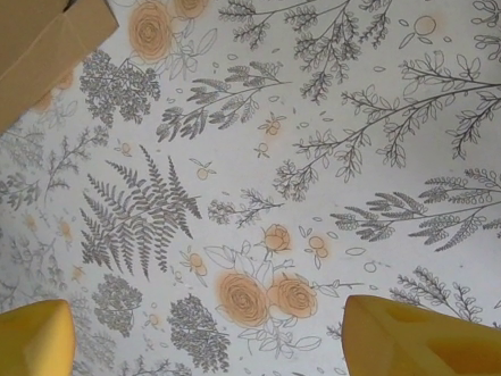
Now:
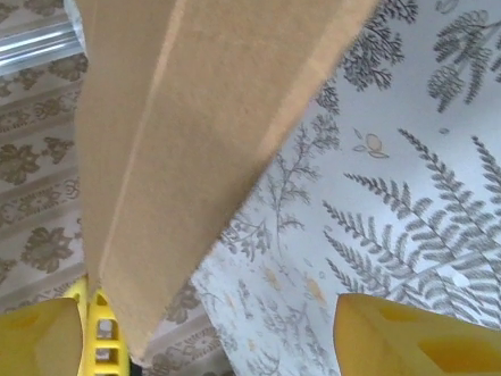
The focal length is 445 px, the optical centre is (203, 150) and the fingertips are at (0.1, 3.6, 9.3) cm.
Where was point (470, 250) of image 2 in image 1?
[157, 205]
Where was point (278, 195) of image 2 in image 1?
[56, 166]
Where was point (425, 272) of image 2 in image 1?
[135, 215]
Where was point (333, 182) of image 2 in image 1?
[97, 163]
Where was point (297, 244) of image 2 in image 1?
[60, 198]
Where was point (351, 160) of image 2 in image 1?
[111, 154]
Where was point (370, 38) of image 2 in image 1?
[137, 99]
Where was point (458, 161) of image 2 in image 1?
[160, 165]
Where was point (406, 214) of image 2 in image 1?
[132, 186]
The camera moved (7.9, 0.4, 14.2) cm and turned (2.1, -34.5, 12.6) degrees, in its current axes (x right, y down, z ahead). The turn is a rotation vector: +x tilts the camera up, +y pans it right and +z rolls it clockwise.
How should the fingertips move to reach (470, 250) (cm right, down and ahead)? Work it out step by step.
Match in image 1: (157, 205)
Lens distortion: small
Corrected for the turn = (157, 205) rotated by (-2.1, 34.5, -12.6) degrees = (462, 208)
Disparity in y = 208 - 250 = -42 px
Pixels from centre = 208 - 150 = 58 px
Depth = (focal length * move down - pixels from centre * move ahead) / disparity = (445 * 0.4 - 58 * 14.2) / (-42) = (178 - 823.6) / (-42) = -645.6 / (-42) = 15.4 cm
Right of the camera ~ 9.4 cm
Down from the camera ~ 3.5 cm
Offset = (right, down, depth) - fingertips = (9.4, 3.5, 15.4) - (0.1, 3.6, 9.3) = (9.3, -0.1, 6.1) cm
Would closing now pinch that exact spot? no
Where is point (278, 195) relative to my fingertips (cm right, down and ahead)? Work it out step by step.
Match in image 1: (56, 166)
Lens distortion: small
Corrected for the turn = (56, 166) rotated by (-2.1, 34.5, -12.6) degrees = (339, 184)
Disparity in x = 339 - 278 = 61 px
Pixels from centre = 339 - 203 = 136 px
Depth = (focal length * move right - pixels from centre * move ahead) / disparity = (445 * 7.9 - 136 * 14.2) / 61 = (3515.5 - 1931.2) / 61 = 1584.3 / 61 = 26.0 cm
Right of the camera = (x - centre x) * depth / focal length = (278 - 203) * 26.0 / 445 = 4.4 cm
Down from the camera = (y - centre y) * depth / focal length = (195 - 150) * 26.0 / 445 = 2.6 cm
Offset = (right, down, depth) - fingertips = (4.4, 2.6, 26.0) - (0.1, 3.6, 9.3) = (4.3, -1.0, 16.7) cm
Would closing now pinch that exact spot? no
